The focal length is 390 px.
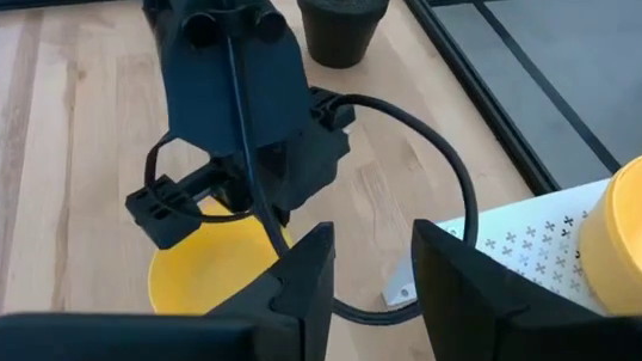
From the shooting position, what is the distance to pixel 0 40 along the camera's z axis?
20.33 inches

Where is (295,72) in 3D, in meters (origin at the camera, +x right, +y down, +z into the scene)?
(-0.011, -0.047, 0.169)

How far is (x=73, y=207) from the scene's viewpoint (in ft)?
1.291

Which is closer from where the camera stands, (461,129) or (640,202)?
(640,202)

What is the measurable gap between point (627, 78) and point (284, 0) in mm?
2009

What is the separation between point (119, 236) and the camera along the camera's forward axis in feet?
1.247

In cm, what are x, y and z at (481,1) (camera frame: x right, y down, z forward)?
(90.5, -100.5, 211.1)

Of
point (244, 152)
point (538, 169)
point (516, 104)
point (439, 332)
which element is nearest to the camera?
point (439, 332)

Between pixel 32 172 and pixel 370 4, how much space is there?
41.9 cm

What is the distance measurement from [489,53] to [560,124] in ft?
1.623

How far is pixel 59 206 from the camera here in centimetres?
39.3

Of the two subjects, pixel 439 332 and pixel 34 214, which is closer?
pixel 439 332

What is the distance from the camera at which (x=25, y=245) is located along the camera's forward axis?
37.0 centimetres

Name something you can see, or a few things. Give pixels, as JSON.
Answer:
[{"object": "black cable", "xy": [468, 197]}]

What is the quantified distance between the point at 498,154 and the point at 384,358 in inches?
10.77

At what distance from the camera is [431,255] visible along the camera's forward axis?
0.287ft

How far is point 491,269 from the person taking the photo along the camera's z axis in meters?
0.074

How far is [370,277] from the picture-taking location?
37.3cm
